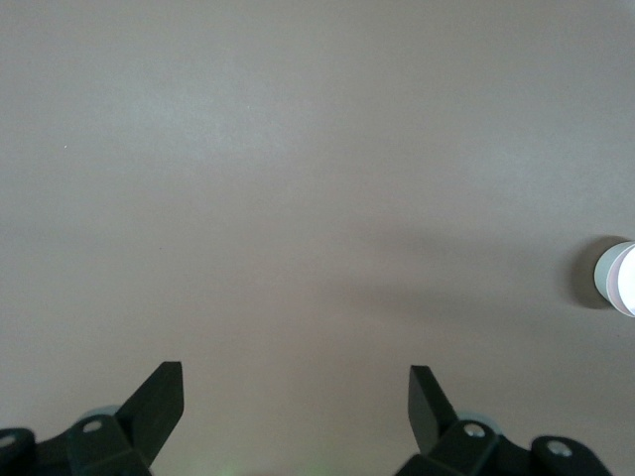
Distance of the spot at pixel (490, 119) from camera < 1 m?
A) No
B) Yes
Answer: B
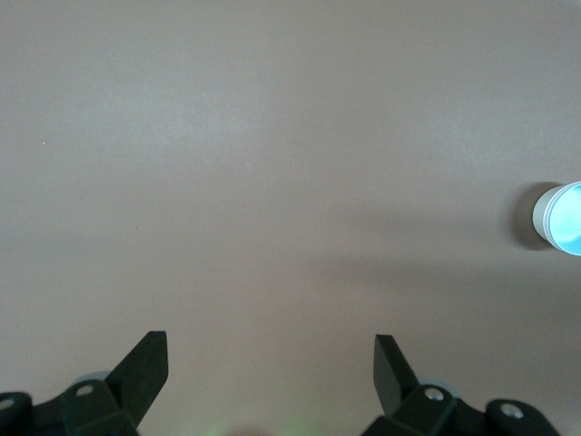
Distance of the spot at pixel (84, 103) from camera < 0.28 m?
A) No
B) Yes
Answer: A
